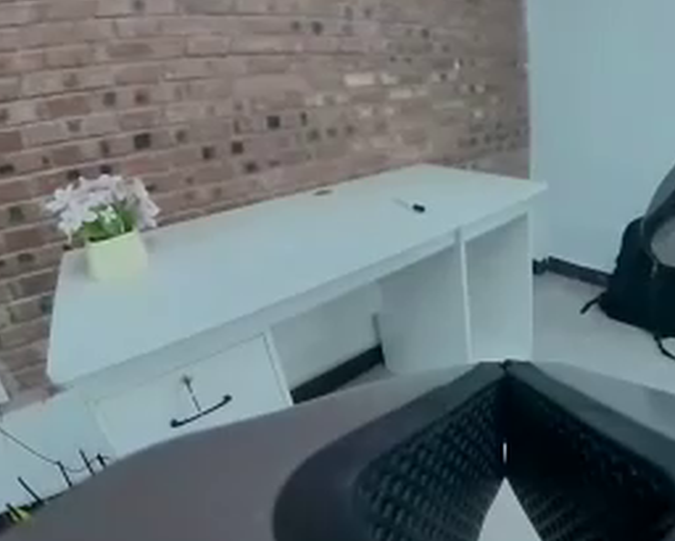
Query: Give the depth of the surface at <412, 170> relative to the camera. Give it in centimetres.
Result: 152 cm.
Query: The surface at <217, 386> is how far from the camera, in centimetres?
Result: 80 cm.
Query: Distance of the surface at <217, 386> relative to the surface at <270, 241>, in centimetres?
Result: 35 cm.
Query: What depth does the camera see the surface at <494, 323> at, in centimetres?
Result: 141 cm.
